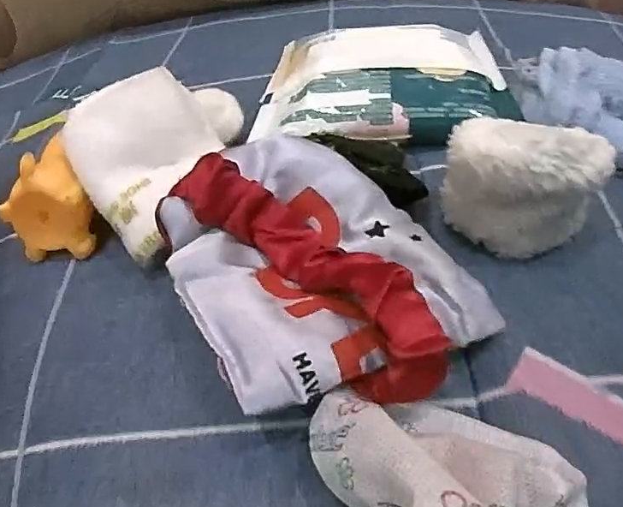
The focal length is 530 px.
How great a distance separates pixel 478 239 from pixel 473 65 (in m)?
0.11

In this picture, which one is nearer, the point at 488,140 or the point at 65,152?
the point at 488,140

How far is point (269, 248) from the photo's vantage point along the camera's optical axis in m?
0.16

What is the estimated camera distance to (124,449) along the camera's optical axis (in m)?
0.16

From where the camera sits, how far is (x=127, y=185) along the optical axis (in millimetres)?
209

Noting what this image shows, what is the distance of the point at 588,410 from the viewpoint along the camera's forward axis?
142 millimetres

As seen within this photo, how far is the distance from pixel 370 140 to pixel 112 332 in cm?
13.3

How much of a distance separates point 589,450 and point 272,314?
10.3cm

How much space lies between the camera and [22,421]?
0.17 meters

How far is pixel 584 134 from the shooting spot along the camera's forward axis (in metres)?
0.17

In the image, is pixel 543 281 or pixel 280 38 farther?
pixel 280 38

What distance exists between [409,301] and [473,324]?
32mm

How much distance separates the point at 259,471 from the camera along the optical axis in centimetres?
14.4

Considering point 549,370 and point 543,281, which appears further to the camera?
point 543,281

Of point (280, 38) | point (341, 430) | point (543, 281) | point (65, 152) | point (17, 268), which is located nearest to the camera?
point (341, 430)

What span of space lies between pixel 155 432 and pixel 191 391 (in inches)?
0.72

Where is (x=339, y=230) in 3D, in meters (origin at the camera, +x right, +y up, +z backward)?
(0.009, 0.008, -0.176)

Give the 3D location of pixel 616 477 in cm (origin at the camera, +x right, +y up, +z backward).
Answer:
(8.9, -6.4, -12.5)

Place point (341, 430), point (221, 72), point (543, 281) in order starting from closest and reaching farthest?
1. point (341, 430)
2. point (543, 281)
3. point (221, 72)

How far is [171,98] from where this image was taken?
0.22 metres

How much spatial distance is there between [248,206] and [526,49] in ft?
0.96

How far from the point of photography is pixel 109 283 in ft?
0.71

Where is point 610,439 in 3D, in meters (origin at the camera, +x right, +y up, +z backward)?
(0.091, -0.055, -0.134)
